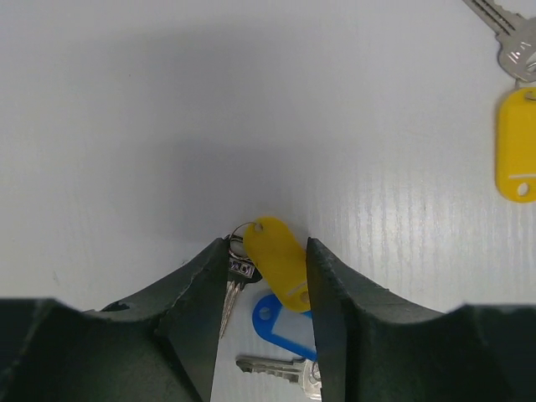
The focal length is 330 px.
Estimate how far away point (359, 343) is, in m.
0.061
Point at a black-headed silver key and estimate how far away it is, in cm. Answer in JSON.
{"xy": [243, 271], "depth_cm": 15.2}
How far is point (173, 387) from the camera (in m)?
0.071
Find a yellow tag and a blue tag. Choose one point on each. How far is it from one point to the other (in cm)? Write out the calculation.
Yellow tag: at (516, 136), depth ≈ 13.5 cm
Blue tag: at (286, 328), depth ≈ 15.3 cm
Gap in the image plane ≈ 12.9 cm
Depth gap = 15.3 - 13.5 = 1.8 cm
Total distance = √(gap in the image plane² + depth gap²) = √(12.9² + 1.8²) = 13.0 cm
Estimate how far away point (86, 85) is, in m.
0.149
